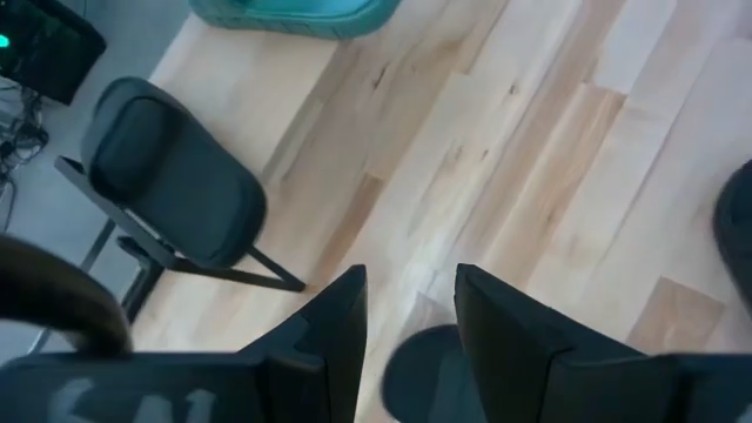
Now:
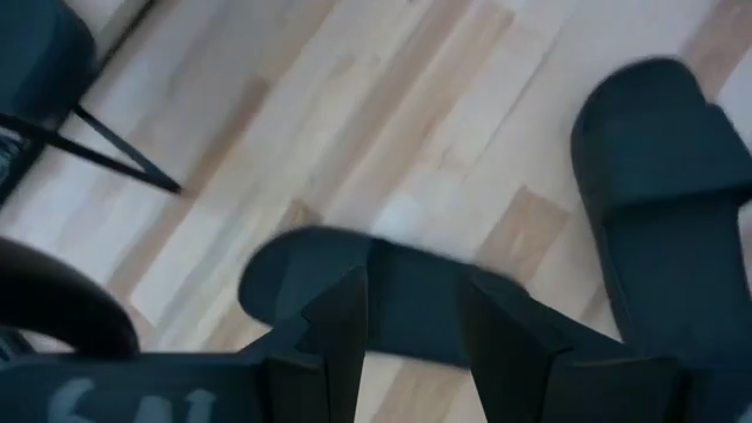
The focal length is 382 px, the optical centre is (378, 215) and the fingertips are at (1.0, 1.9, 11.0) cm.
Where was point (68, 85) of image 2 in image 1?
[249, 232]
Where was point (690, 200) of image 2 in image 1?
out of view
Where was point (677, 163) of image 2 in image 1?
out of view
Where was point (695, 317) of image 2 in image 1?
out of view
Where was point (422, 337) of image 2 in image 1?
out of view
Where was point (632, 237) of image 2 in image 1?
out of view
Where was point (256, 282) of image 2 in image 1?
[399, 387]
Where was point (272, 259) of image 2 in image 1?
[413, 361]
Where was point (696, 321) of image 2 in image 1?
out of view
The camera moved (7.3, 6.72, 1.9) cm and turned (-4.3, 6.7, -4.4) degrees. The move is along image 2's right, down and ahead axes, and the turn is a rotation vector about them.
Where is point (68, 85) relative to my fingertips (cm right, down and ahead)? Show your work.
Match in image 1: (249, 232)
Lens distortion: small
With the camera's turn undone = (249, 232) rotated by (4.3, -6.7, 4.4) degrees = (197, 191)
Shift in x = 197 - 68 = 129 px
Pixels from centre = 197 - 378 = -181 px
Depth = (focal length * move right - pixels from centre * move ahead) / shift = (382 * 7.3 - (-181) * 1.9) / 129 = (2788.6 - (-343.9)) / 129 = 3132.5 / 129 = 24.3 cm
Right of the camera ~ -20.0 cm
Down from the camera ~ -8.4 cm
Offset = (right, down, depth) - fingertips = (-20.0, -8.4, 24.3) - (1.0, 1.9, 11.0) = (-21.0, -10.3, 13.3) cm
Between the fingers? no
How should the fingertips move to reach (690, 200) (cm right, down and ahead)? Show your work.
Match in image 1: out of view, so can't triangulate
Depth by eye ~ 24.5 cm
Right of the camera ~ 20.3 cm
Down from the camera ~ -1.0 cm
Offset = (right, down, depth) - fingertips = (20.3, -1.0, 24.5) - (1.0, 1.9, 11.0) = (19.3, -2.9, 13.5) cm
Between the fingers? no
